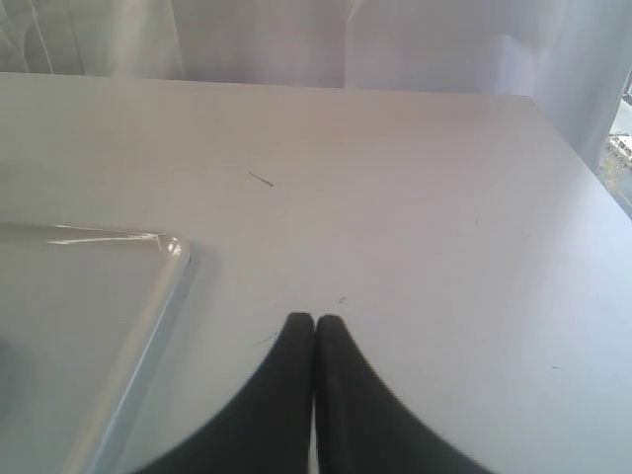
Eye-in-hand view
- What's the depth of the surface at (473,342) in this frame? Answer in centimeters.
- About 32.7 centimeters.
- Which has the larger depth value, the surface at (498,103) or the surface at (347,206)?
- The surface at (498,103) lies farther out.
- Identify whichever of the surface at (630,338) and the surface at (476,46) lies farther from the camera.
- That would be the surface at (476,46).
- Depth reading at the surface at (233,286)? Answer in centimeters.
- 36.7 centimeters from the camera.
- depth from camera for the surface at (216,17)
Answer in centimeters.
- I'd say 68.9 centimeters.
